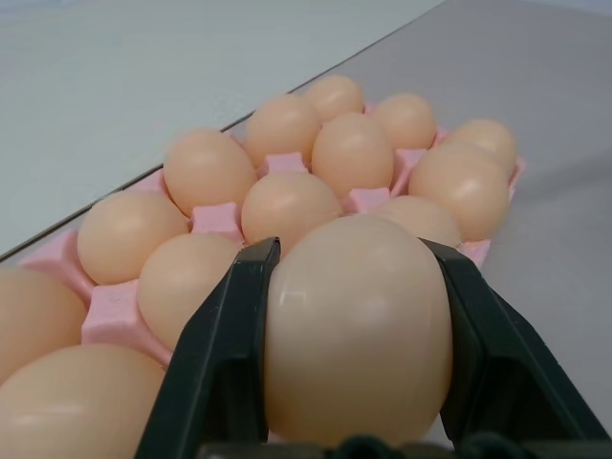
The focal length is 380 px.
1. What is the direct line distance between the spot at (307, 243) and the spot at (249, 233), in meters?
About 0.062 m, straight-line.
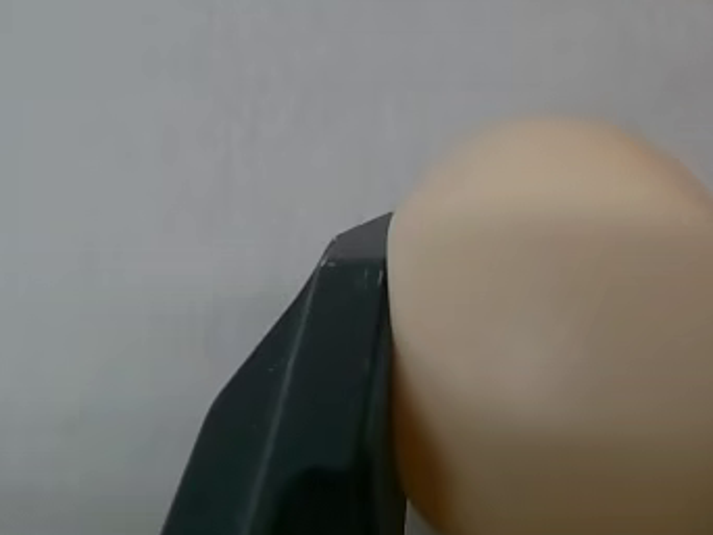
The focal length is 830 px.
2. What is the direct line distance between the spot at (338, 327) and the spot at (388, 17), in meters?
About 0.073 m, straight-line.
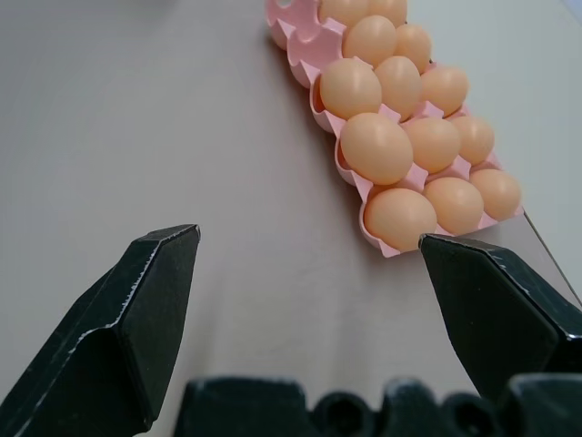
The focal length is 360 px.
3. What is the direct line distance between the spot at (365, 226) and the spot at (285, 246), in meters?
About 0.051 m, straight-line.
